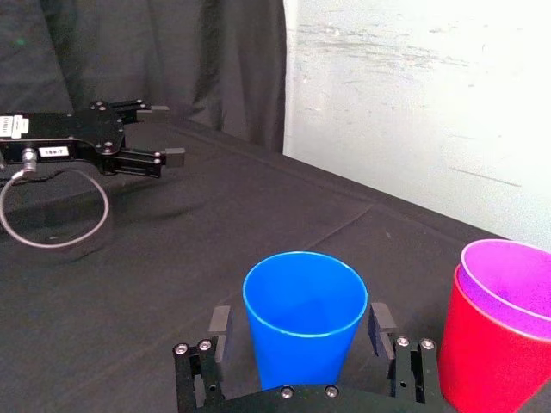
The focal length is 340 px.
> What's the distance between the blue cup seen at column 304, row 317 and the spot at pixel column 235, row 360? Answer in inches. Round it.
2
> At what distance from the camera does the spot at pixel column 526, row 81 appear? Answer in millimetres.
537
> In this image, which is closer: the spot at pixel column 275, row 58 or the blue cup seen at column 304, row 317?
blue cup seen at column 304, row 317
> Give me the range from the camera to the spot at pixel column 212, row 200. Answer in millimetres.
430
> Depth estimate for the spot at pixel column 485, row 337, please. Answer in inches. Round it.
7
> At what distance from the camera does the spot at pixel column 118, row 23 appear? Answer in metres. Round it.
0.66
